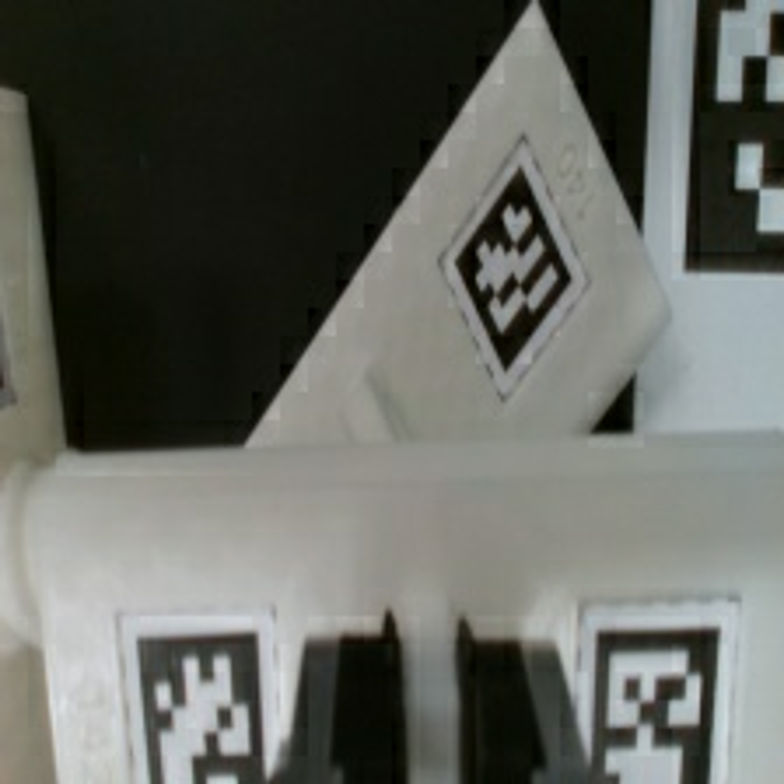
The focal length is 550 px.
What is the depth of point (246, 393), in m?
0.152
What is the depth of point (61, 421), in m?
0.152
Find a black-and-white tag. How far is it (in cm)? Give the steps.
Location: (201, 691)
Opposite edges: (127, 700), (271, 700)
Span in the image = 271 - 127 = 144 px
Physical span ≈ 2.1 cm
Distance = focal length * physical span / span in the image = 550 * 2.1 / 144 = 8.0 cm
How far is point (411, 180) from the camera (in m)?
0.144
